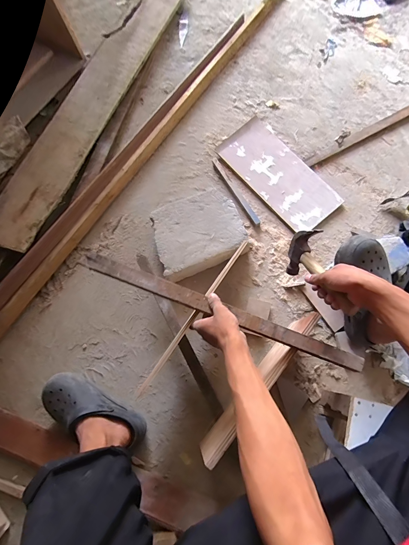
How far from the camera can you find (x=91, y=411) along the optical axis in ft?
1.977

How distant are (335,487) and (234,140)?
3.026 feet

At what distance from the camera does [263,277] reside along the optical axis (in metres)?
0.775

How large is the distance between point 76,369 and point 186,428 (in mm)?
340

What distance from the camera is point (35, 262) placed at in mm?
829

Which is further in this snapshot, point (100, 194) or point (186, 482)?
point (100, 194)

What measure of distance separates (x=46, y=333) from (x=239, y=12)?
1.319 m

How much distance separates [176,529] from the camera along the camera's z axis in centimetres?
56.0

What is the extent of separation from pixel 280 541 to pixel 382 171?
971mm

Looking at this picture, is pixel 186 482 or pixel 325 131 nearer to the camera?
pixel 186 482

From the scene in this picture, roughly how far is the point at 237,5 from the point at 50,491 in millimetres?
1563

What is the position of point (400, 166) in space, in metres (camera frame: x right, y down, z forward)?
(0.614, -0.322, 0.849)

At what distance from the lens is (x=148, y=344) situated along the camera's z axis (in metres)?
0.746

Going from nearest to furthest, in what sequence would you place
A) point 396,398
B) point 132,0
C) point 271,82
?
point 396,398 → point 271,82 → point 132,0

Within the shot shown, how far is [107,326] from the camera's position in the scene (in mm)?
777

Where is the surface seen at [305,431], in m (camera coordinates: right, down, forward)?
(0.270, 0.427, 0.662)

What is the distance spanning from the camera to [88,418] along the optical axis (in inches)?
23.51

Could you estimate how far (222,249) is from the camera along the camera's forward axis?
73.9 centimetres

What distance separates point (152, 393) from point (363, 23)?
1.504m

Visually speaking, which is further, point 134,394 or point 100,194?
point 100,194

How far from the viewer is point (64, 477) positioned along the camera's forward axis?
0.428 metres

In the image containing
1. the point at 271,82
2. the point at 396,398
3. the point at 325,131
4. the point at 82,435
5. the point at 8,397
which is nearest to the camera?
the point at 82,435

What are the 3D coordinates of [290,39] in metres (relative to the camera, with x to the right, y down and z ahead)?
(0.316, -0.818, 1.062)
